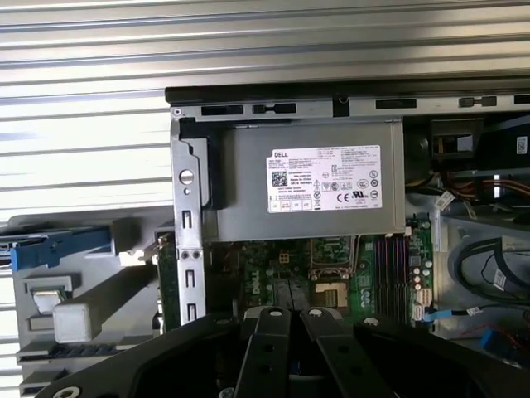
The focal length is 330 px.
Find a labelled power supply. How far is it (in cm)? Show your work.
Position in the image: (315, 179)
Opposite edges: (223, 179), (403, 171)
Span in pixels = √((403 − 223)² + (179 − 171)²) = 180 px
Physical span ≈ 12.3 cm
Depth = focal length × physical span / span in pixels = 330 × 12.3 / 180 = 22.6 cm
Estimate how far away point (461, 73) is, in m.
0.37
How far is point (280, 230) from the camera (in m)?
0.22
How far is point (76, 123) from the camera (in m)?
0.37
